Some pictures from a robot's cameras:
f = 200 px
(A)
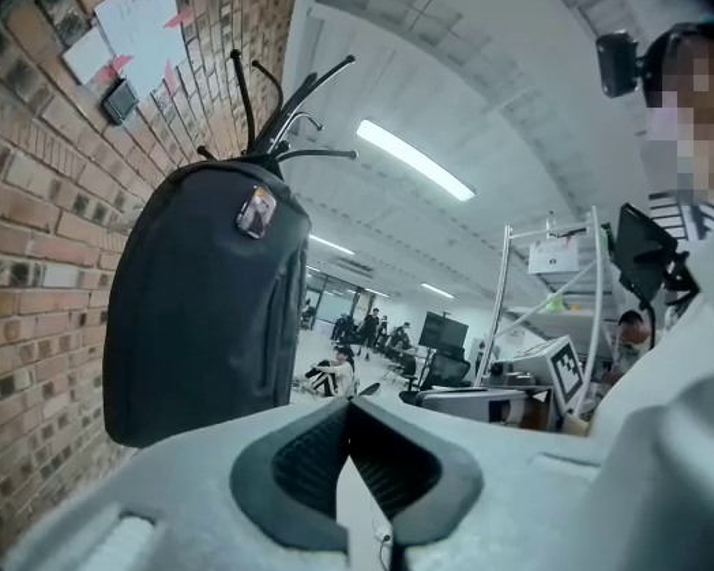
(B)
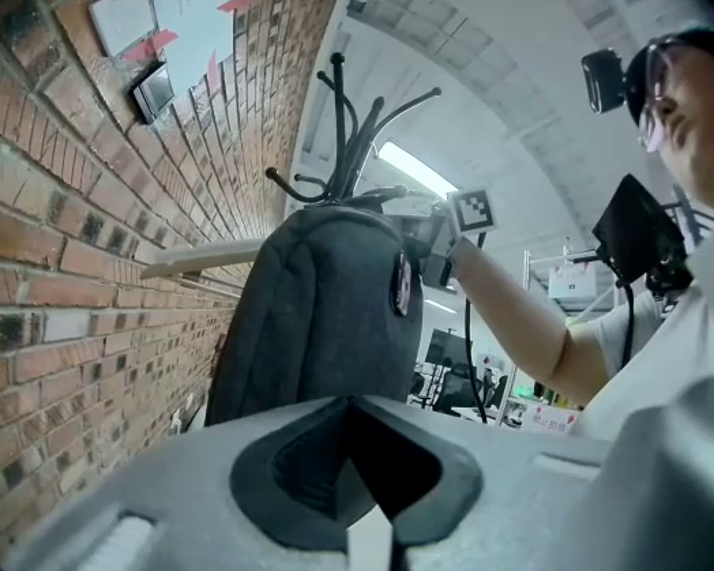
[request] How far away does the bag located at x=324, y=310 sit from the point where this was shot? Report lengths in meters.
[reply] 0.15 m
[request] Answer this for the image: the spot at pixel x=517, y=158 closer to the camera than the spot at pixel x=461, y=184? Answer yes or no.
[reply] Yes
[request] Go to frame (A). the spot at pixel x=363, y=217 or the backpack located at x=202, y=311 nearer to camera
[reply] The backpack located at x=202, y=311
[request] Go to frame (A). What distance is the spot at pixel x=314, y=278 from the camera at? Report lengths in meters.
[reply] 4.29 m
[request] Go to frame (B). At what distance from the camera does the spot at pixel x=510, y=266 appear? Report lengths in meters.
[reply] 3.08 m
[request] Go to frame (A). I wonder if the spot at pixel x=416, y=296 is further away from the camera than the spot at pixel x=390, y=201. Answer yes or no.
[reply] Yes
